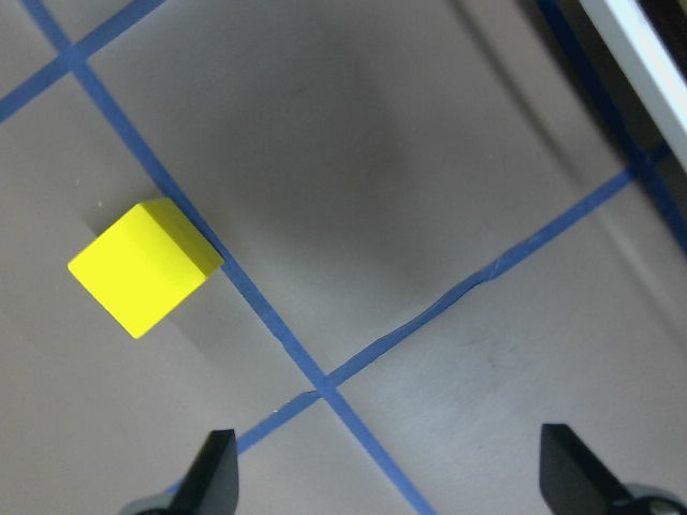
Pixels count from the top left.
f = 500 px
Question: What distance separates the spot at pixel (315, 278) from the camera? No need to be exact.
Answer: 12 inches

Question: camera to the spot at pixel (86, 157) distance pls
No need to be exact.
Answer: 11 inches

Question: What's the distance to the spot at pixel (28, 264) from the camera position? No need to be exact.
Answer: 12 inches

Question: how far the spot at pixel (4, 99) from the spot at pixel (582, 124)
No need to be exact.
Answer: 13 inches

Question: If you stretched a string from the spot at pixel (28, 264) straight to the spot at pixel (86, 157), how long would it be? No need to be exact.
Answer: 3 inches

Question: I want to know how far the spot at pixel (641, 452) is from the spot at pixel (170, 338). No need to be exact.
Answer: 13 inches

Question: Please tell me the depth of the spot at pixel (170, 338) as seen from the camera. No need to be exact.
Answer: 12 inches

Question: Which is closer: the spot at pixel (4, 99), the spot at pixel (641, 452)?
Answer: The spot at pixel (4, 99)

